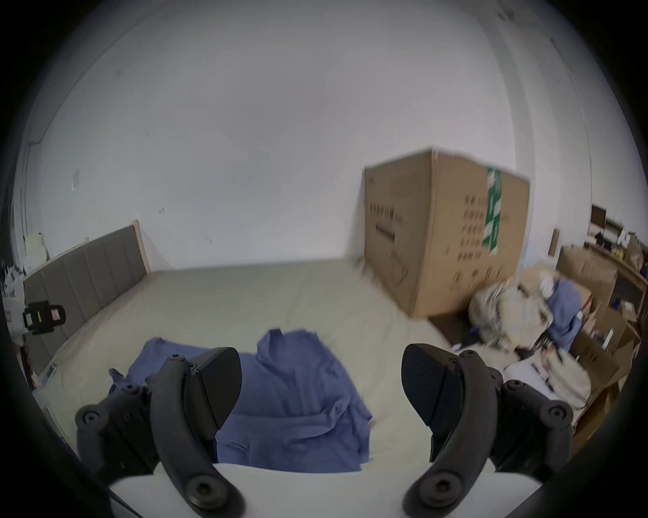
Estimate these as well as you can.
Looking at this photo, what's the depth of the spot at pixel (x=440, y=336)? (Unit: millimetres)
466 millimetres
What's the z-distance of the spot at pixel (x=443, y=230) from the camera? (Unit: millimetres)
457 millimetres
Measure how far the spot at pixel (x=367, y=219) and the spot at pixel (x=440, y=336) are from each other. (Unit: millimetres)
631 millimetres
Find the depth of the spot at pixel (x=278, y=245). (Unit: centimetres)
106.1 centimetres
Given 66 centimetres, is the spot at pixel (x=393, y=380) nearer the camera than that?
yes
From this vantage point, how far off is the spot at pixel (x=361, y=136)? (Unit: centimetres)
88.5 centimetres
